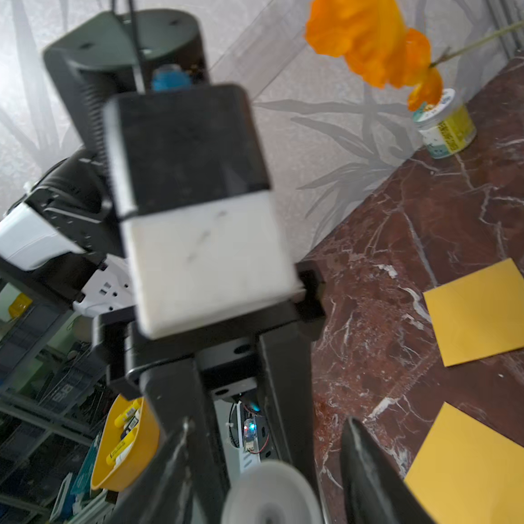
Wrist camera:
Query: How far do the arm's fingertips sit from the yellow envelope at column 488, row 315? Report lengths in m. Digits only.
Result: 0.374
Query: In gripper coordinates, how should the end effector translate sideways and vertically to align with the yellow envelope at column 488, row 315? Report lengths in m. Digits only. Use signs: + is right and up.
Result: [0.261, -0.133]
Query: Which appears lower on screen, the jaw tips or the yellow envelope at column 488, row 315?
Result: the jaw tips
